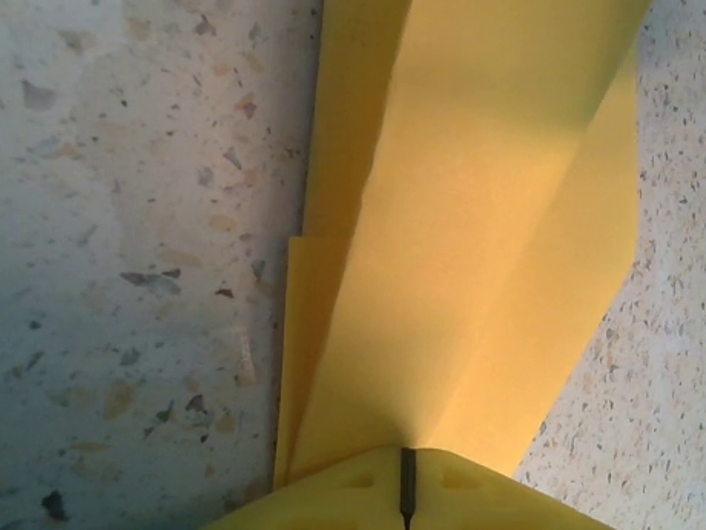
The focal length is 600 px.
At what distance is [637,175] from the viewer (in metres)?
0.147

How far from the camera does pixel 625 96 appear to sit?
13.9 cm

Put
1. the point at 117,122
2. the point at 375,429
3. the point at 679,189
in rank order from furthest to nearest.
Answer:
the point at 679,189 > the point at 375,429 > the point at 117,122

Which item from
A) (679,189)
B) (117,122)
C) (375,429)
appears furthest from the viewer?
(679,189)

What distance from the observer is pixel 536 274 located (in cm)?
11.7

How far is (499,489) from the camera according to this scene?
75 mm

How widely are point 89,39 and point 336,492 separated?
0.195ft

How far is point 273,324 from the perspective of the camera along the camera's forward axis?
82 millimetres

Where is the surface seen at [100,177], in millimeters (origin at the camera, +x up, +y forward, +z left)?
(10, 67, 27)

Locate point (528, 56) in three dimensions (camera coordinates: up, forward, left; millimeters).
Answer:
(27, 75, -23)

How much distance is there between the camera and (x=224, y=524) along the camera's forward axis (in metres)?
0.068

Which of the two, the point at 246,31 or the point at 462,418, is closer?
the point at 246,31

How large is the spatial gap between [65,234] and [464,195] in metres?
0.048

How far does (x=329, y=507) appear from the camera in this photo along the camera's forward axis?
0.072 meters

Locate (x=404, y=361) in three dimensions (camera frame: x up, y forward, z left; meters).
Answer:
(-0.014, 0.087, -0.008)

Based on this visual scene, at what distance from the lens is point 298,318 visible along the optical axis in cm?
8.1

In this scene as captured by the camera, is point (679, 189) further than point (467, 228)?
Yes

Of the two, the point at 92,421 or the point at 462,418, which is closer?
the point at 92,421

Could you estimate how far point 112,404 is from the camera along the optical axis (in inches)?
2.73

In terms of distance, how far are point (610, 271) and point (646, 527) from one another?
3.19 inches

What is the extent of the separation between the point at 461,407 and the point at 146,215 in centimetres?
6.3
